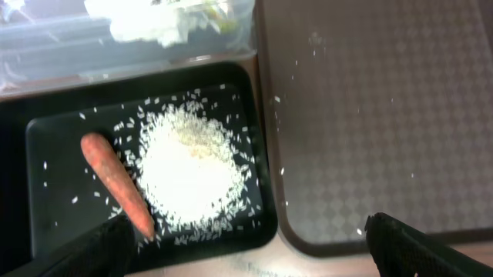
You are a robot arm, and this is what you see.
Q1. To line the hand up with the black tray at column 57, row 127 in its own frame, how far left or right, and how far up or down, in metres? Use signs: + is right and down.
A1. [-0.217, 0.040]

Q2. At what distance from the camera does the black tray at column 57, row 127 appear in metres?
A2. 0.282

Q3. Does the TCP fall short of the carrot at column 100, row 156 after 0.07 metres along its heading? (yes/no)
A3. yes

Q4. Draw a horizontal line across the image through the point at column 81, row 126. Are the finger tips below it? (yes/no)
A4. yes

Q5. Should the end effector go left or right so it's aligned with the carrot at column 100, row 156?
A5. left

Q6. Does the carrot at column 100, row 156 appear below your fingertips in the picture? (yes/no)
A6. no

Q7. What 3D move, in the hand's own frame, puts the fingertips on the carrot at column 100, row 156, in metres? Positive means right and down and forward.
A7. [-0.149, 0.055, 0.147]

